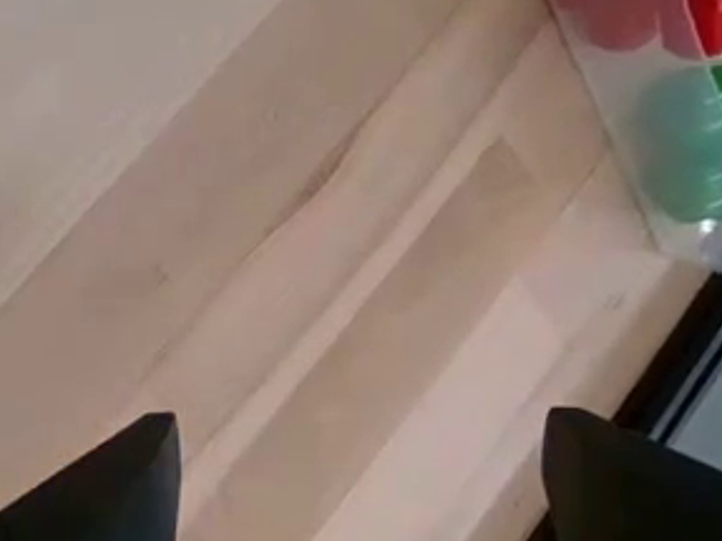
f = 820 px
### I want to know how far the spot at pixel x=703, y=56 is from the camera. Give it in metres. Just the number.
0.286

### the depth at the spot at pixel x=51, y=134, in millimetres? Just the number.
219

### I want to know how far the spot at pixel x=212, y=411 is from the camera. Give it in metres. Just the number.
0.261

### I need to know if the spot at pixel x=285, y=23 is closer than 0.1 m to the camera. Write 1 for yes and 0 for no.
0

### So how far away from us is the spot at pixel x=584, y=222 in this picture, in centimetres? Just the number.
35.4

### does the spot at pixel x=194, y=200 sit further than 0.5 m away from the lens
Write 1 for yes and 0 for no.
0

